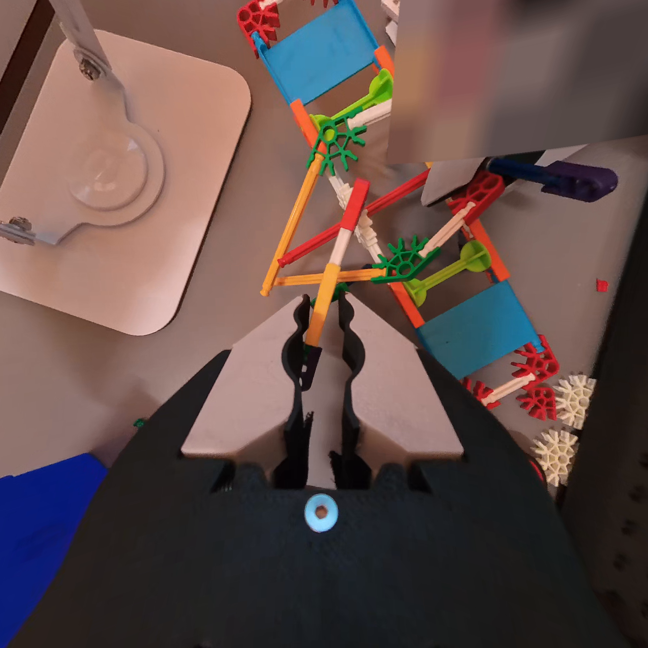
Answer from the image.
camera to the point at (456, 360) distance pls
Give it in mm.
152 millimeters
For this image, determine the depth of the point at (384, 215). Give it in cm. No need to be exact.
21 centimeters
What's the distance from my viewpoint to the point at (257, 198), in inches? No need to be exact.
8 inches
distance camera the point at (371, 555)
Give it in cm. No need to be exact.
4 centimeters
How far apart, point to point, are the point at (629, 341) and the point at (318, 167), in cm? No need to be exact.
24 centimeters
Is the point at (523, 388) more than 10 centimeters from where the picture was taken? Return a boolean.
true
